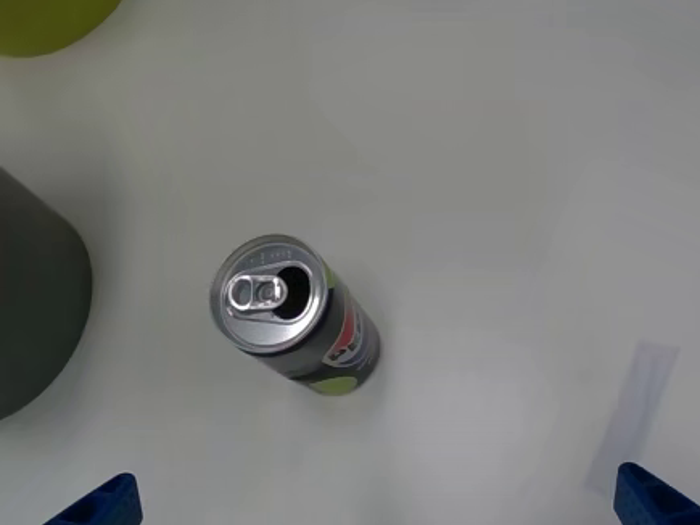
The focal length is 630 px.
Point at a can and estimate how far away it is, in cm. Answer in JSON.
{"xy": [285, 303], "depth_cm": 26.2}
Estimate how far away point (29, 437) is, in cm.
38.5
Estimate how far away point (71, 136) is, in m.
0.450
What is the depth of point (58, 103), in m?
0.462
